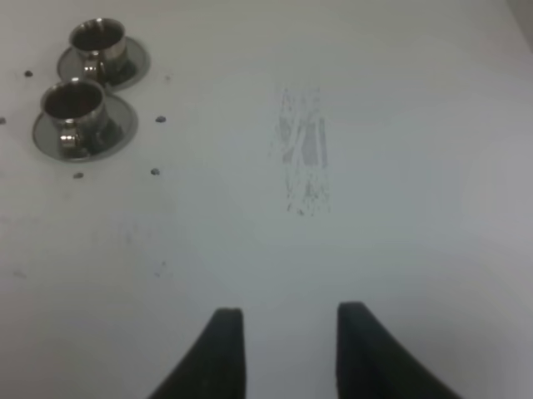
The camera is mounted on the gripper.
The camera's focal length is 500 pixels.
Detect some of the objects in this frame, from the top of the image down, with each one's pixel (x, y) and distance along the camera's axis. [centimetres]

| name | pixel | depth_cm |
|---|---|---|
| metal cup | [100, 43] | 52.2 |
| metal saucer | [69, 64] | 52.9 |
| metal cup | [76, 108] | 46.2 |
| metal saucer | [122, 127] | 47.7 |

